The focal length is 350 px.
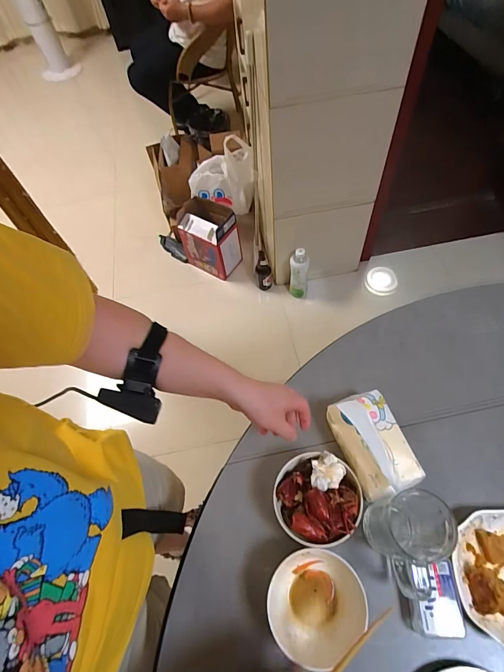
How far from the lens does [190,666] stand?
444 mm

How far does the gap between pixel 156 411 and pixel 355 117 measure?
1209 millimetres

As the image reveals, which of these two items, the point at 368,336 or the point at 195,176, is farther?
the point at 195,176

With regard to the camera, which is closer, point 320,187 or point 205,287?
point 320,187

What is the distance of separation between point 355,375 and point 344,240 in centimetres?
114.5

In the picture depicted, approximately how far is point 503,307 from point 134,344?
64.9 centimetres

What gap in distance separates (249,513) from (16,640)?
331 mm

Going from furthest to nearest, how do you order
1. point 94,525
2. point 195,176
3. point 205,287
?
point 205,287, point 195,176, point 94,525

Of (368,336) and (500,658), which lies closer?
(500,658)

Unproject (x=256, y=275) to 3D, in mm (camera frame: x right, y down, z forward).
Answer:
(26, -305, 1809)

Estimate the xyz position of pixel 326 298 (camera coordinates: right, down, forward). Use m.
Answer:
(0.371, -0.186, 1.758)

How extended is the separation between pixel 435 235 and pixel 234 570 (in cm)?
205.5

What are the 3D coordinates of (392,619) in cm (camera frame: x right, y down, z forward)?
(18.4, 37.0, 44.4)

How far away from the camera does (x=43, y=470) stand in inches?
11.35

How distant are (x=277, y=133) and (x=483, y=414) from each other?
1.10 m

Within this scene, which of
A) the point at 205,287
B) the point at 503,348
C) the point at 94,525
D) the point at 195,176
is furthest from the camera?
the point at 205,287

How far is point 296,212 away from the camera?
148.5 centimetres

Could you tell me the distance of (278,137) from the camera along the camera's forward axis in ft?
4.13

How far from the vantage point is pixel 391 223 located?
6.682 feet

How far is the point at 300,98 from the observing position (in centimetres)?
113.8

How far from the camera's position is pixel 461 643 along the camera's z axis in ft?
1.40

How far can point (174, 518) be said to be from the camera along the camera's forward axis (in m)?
0.57

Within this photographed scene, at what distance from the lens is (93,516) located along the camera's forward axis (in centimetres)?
34.2
